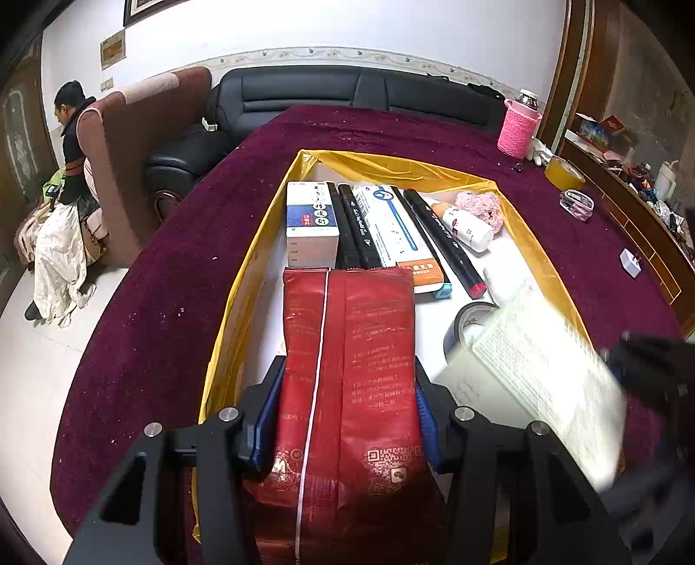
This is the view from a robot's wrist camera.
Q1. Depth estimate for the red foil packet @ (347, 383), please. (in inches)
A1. 4.0 in

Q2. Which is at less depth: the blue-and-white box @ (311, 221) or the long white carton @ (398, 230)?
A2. The blue-and-white box

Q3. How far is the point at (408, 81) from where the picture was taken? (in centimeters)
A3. 111.7 cm

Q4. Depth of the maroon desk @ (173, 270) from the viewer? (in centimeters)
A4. 18.0 cm

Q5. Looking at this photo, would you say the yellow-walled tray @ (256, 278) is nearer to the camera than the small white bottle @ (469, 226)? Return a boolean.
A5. True

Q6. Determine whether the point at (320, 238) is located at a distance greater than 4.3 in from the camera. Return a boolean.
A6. True

